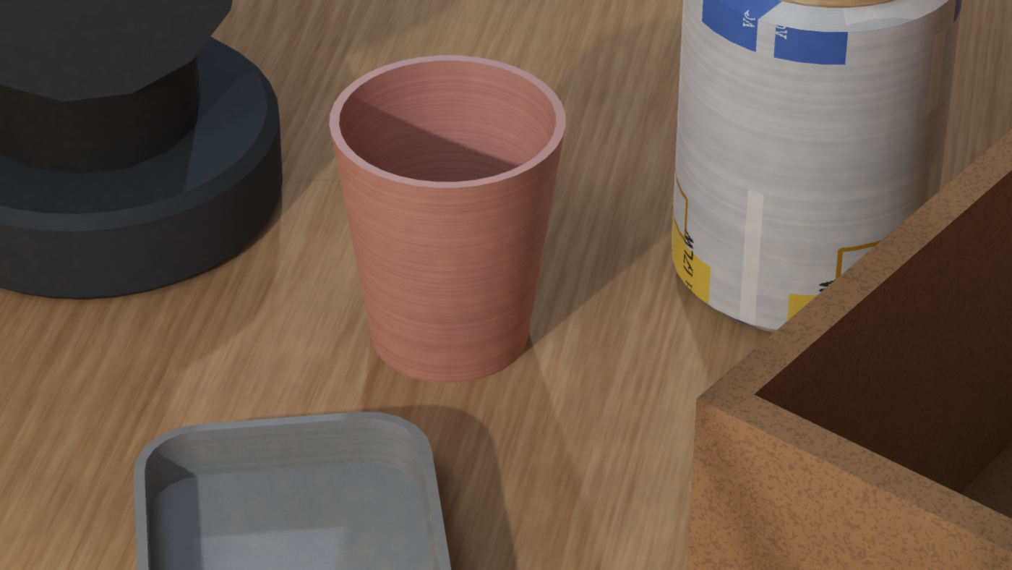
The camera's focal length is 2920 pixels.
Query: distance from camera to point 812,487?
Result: 72.8 cm.
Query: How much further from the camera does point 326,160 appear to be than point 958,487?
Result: 14.8 cm.
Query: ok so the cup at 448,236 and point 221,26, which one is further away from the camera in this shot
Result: Point 221,26.
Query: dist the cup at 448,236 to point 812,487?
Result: 19.7 cm.
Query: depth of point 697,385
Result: 93.4 cm.
